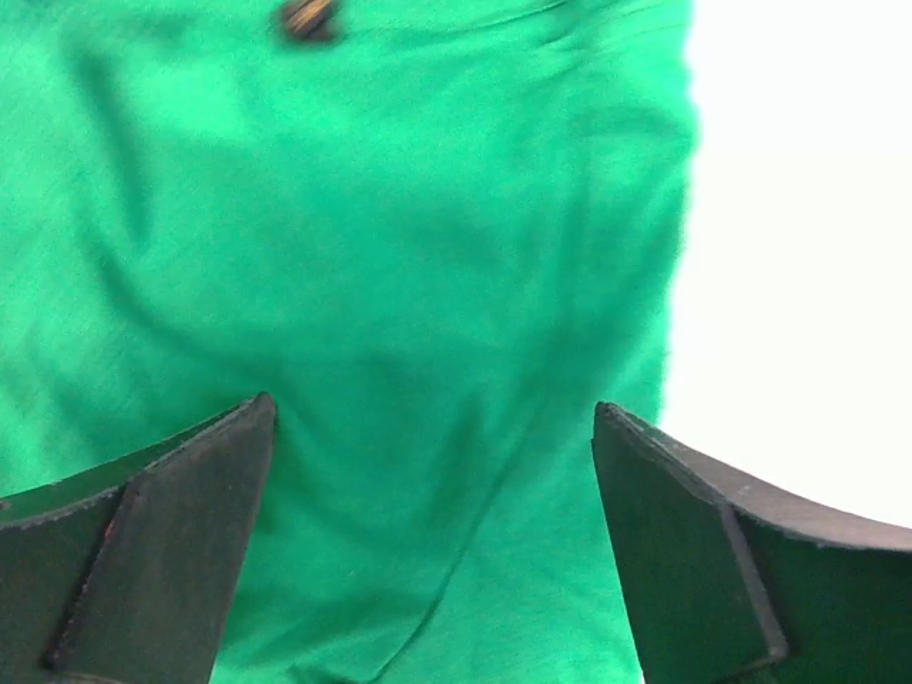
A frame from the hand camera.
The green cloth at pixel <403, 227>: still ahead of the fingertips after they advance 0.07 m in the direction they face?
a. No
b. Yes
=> a
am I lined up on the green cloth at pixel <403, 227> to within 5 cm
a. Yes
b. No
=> a
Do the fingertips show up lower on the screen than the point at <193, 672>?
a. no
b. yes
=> a
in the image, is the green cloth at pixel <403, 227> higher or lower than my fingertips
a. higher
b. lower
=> a
